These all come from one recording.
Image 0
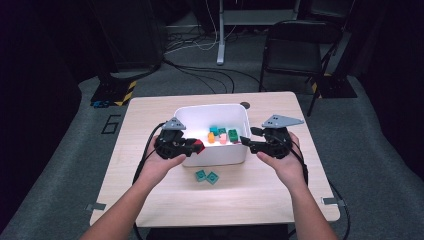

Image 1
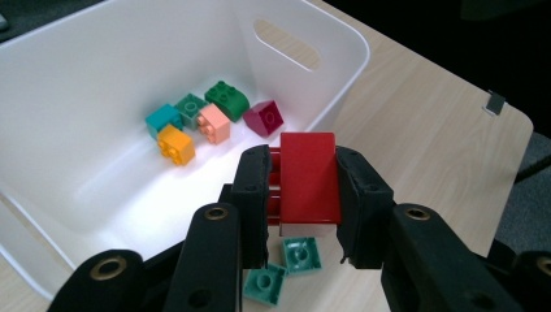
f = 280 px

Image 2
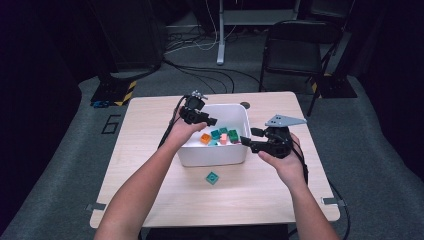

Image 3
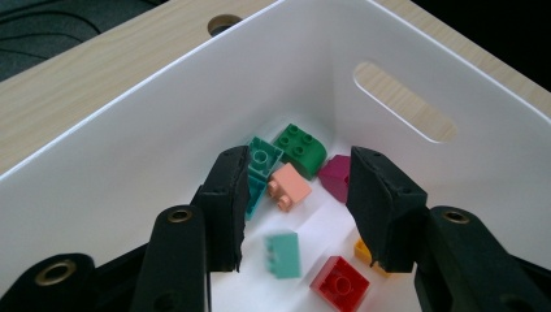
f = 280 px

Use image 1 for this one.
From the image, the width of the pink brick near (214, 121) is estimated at 4.1 centimetres.
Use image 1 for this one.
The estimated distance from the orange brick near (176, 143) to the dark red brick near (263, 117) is 9.9 centimetres.
